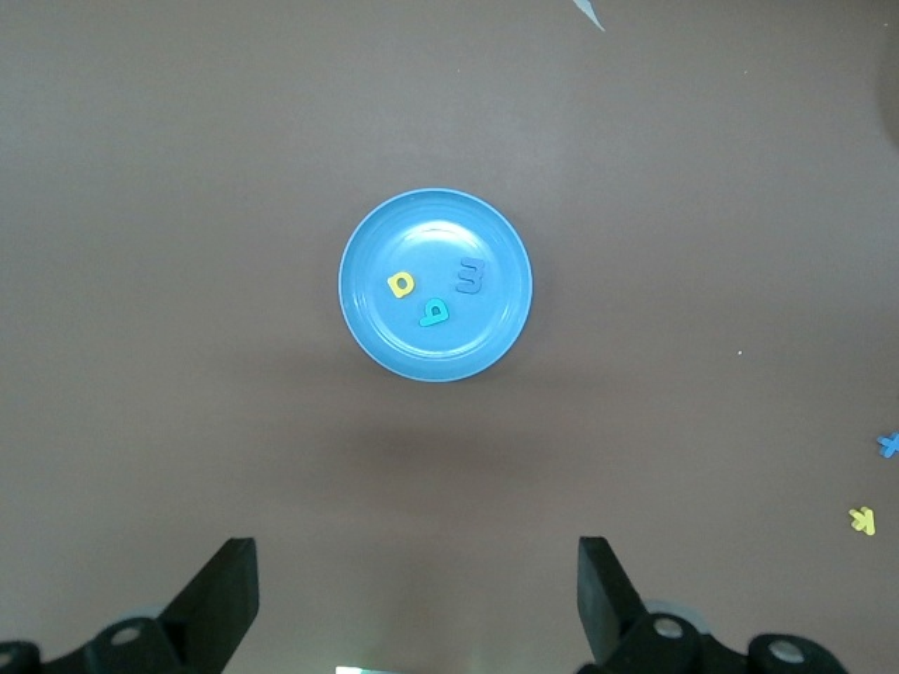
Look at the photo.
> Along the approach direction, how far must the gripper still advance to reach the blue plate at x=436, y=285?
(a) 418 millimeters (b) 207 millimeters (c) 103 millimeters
a
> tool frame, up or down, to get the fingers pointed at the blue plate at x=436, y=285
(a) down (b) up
b
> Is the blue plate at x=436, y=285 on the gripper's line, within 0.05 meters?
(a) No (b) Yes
a
